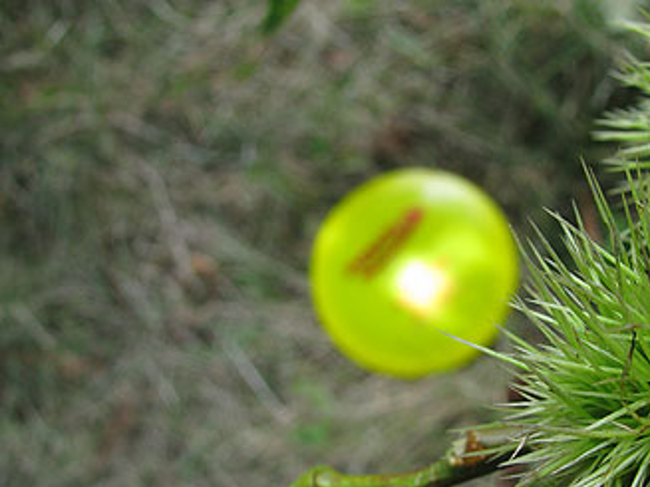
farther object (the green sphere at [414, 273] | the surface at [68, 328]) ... The surface at [68, 328].
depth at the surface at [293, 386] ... 315 mm.
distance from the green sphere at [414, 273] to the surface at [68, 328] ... 112 mm.
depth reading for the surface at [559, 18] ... 291 mm.
